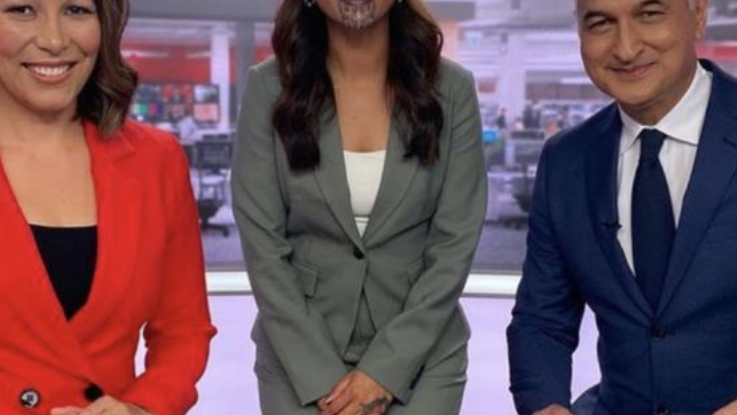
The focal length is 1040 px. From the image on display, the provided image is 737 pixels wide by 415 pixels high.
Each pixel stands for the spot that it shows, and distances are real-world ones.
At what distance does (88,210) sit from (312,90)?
27.2 inches

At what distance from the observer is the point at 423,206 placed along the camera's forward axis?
2.31 meters

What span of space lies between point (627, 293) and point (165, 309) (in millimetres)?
817

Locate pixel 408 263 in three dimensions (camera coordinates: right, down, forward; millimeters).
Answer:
(89, 123, 2323)

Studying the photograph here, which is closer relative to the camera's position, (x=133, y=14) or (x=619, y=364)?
(x=619, y=364)

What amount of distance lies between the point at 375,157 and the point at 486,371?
9.59 ft

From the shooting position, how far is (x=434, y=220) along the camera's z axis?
2330 millimetres

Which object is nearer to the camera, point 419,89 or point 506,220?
point 419,89

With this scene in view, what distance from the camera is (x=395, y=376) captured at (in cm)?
220

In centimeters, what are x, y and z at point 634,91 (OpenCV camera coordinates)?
(47, -20, 184)

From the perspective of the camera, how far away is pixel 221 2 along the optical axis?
6719mm

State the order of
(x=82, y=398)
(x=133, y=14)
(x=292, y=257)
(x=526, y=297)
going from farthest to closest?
(x=133, y=14)
(x=292, y=257)
(x=526, y=297)
(x=82, y=398)

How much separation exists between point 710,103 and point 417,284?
739mm

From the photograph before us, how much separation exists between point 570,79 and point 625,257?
17.6 ft

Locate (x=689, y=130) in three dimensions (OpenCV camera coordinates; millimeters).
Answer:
(574, -138, 1875)

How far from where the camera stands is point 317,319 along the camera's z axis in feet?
7.40

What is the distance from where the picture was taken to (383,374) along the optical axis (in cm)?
220

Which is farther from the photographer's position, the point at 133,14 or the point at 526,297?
the point at 133,14

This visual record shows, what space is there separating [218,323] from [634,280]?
4.65m

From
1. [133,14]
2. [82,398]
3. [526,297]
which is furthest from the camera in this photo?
[133,14]

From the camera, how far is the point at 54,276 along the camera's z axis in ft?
5.53

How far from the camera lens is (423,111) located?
2.29 metres

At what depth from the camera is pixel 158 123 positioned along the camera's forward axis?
6955mm
